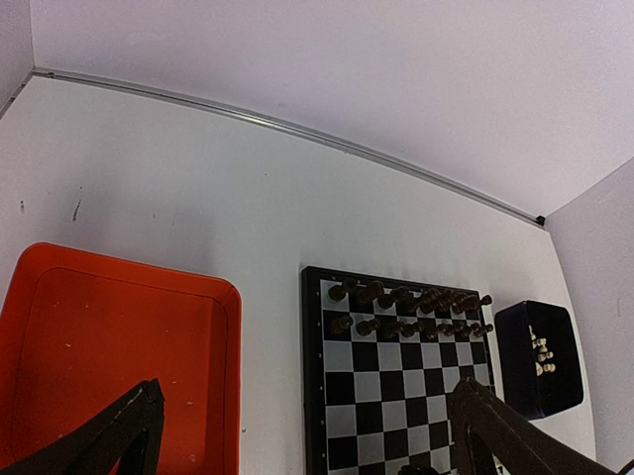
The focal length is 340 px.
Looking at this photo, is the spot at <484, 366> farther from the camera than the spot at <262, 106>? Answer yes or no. No
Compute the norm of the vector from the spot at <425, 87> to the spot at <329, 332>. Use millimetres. 359 mm
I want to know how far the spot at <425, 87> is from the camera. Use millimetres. 436 mm
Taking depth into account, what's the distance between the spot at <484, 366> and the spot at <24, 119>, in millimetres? 670 mm
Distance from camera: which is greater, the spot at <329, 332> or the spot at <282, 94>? The spot at <282, 94>
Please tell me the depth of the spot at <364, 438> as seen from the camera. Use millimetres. 277 mm
